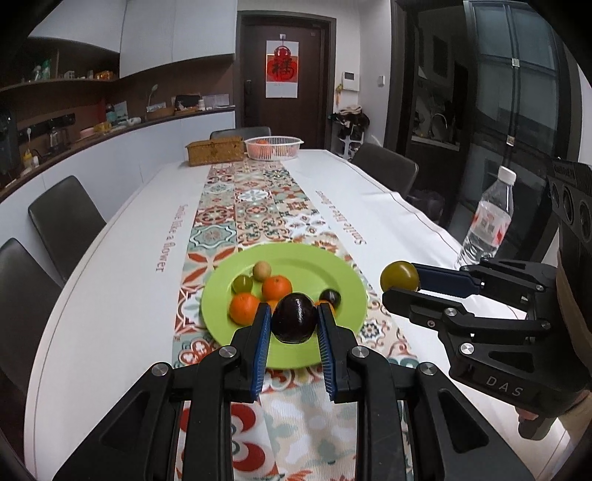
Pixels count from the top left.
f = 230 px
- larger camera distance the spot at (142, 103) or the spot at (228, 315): the spot at (142, 103)
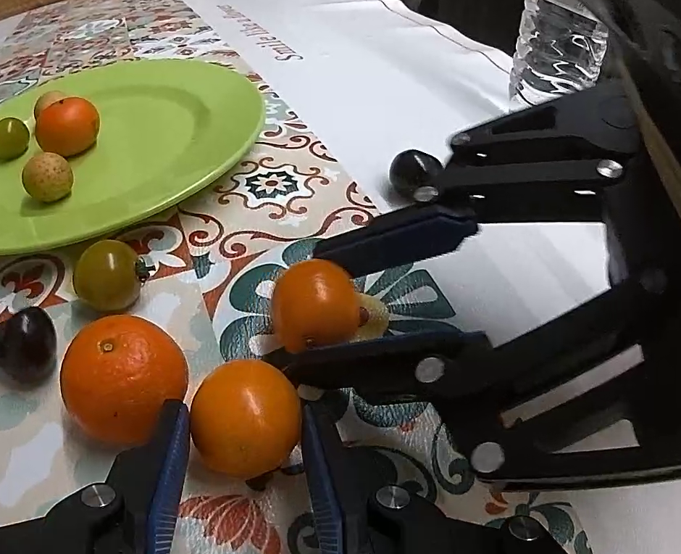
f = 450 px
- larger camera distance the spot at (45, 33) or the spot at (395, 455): the spot at (45, 33)
